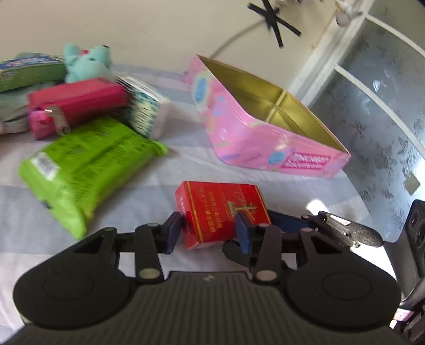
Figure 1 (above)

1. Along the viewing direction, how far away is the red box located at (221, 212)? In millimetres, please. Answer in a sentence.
The range from the camera to the red box located at (221, 212) is 142mm.
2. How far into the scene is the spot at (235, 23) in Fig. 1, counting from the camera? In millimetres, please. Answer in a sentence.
The camera depth at the spot at (235, 23) in Fig. 1 is 407mm.
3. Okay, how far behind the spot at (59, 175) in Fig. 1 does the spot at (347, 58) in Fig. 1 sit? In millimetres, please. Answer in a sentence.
From the camera, the spot at (347, 58) in Fig. 1 is more distant than the spot at (59, 175) in Fig. 1 by 369mm.
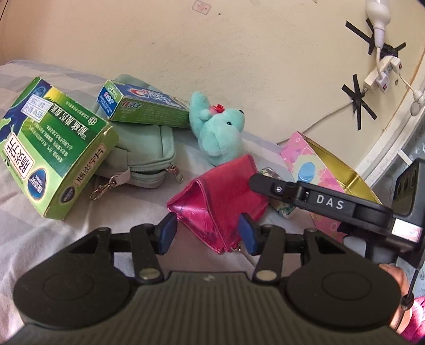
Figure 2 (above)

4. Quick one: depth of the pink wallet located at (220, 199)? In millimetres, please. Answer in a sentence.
The camera sees the pink wallet located at (220, 199) at a depth of 151mm.
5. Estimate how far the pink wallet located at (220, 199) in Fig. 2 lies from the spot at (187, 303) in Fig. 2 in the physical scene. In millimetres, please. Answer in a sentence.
The segment joining the spot at (187, 303) in Fig. 2 and the pink wallet located at (220, 199) in Fig. 2 has a length of 106mm.
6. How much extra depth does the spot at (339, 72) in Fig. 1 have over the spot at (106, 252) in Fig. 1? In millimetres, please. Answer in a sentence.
The depth offset of the spot at (339, 72) in Fig. 1 relative to the spot at (106, 252) in Fig. 1 is 459mm.
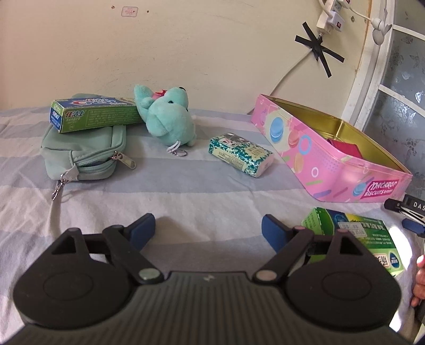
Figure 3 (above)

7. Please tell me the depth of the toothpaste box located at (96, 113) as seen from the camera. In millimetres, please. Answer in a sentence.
Relative to the camera, the toothpaste box located at (96, 113) sits at a depth of 215mm.
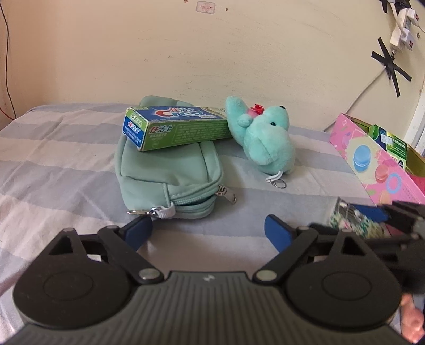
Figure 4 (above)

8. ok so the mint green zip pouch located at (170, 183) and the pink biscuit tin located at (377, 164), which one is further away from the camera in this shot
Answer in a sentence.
Between the mint green zip pouch located at (170, 183) and the pink biscuit tin located at (377, 164), the object deeper in the scene is the pink biscuit tin.
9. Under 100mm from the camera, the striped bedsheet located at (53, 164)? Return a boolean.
False
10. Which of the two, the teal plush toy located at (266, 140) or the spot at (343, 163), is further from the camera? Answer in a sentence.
Depth comparison of the teal plush toy located at (266, 140) and the spot at (343, 163): the farther is the spot at (343, 163).
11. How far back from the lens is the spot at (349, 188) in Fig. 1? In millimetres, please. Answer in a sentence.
From where the picture was taken, the spot at (349, 188) in Fig. 1 is about 407mm away.
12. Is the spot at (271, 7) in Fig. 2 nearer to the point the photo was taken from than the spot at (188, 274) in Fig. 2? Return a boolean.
False
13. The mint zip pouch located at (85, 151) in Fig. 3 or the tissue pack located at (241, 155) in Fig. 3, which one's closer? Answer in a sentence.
Between the tissue pack located at (241, 155) in Fig. 3 and the mint zip pouch located at (85, 151) in Fig. 3, the one more in the foreground is the mint zip pouch.
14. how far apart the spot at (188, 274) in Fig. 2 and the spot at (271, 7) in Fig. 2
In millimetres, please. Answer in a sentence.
The spot at (188, 274) in Fig. 2 and the spot at (271, 7) in Fig. 2 are 464mm apart.
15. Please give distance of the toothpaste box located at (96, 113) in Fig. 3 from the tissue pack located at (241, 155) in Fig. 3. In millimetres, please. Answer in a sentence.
The segment joining the toothpaste box located at (96, 113) in Fig. 3 and the tissue pack located at (241, 155) in Fig. 3 has a length of 191mm.
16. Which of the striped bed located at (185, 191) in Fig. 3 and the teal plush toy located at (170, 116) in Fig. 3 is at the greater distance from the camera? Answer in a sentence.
Of the striped bed located at (185, 191) in Fig. 3 and the teal plush toy located at (170, 116) in Fig. 3, the more distant from the viewpoint is the teal plush toy.
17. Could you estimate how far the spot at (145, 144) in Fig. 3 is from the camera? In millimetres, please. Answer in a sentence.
The camera is separated from the spot at (145, 144) in Fig. 3 by 260mm.
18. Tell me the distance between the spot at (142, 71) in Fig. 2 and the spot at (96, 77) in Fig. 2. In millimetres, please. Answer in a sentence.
Measured point to point, the spot at (142, 71) in Fig. 2 and the spot at (96, 77) in Fig. 2 are 101mm apart.
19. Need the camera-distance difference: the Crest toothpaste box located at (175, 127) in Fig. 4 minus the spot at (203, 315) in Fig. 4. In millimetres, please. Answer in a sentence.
From the camera, the Crest toothpaste box located at (175, 127) in Fig. 4 is more distant than the spot at (203, 315) in Fig. 4 by 149mm.
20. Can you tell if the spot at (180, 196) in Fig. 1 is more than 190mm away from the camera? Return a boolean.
False
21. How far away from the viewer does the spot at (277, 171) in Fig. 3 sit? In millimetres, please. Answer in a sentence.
Along the camera's viewing axis, the spot at (277, 171) in Fig. 3 is 270mm out.
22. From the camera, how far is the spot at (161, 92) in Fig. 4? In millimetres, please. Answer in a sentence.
The distance from the camera to the spot at (161, 92) in Fig. 4 is 373mm.
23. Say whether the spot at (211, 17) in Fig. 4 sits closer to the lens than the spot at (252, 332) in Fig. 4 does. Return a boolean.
False
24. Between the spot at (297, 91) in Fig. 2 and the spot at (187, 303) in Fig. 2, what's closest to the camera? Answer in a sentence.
Looking at the spot at (297, 91) in Fig. 2 and the spot at (187, 303) in Fig. 2, the camera sits closer to the spot at (187, 303) in Fig. 2.
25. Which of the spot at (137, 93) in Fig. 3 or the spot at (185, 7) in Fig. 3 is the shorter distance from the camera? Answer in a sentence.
Comparing how far the spot at (137, 93) in Fig. 3 and the spot at (185, 7) in Fig. 3 are from the camera, the nearer is the spot at (137, 93) in Fig. 3.
